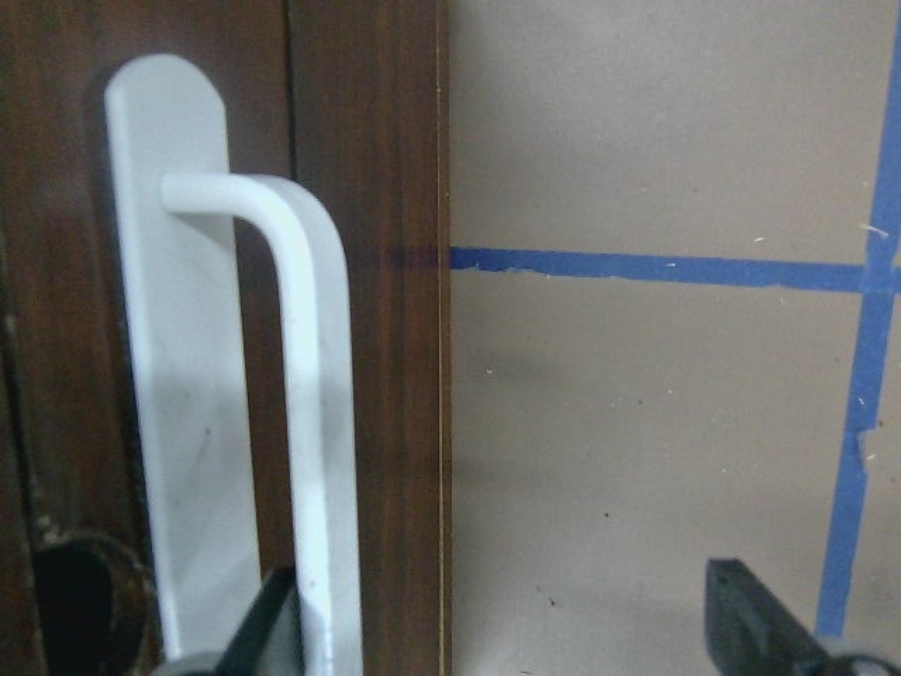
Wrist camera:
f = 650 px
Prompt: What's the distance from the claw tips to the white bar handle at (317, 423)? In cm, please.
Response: 6.9

